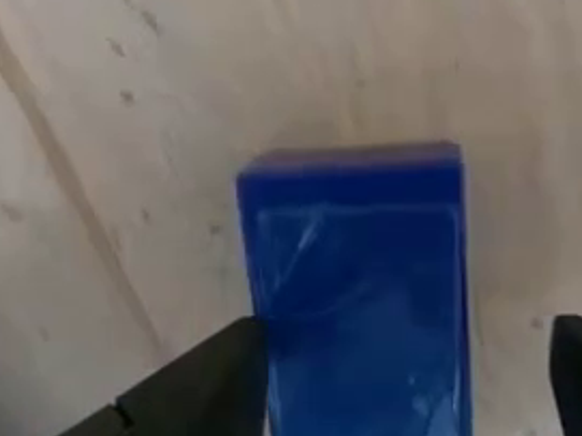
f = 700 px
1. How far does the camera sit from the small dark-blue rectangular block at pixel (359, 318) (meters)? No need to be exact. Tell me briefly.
About 0.11 metres from the camera.
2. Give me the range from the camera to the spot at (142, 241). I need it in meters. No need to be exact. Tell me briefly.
Close to 0.13 metres.
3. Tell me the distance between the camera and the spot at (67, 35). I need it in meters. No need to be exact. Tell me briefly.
0.12 metres.
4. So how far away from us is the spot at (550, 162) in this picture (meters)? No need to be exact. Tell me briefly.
Depth: 0.11 metres.
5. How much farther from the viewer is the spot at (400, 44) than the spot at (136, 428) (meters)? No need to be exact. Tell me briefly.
0.04 metres.
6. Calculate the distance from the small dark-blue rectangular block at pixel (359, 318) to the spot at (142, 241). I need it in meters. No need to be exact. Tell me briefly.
Around 0.04 metres, point to point.
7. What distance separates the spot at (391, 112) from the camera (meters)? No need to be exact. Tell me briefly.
About 0.11 metres from the camera.
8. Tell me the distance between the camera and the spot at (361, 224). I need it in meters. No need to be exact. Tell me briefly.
Close to 0.10 metres.
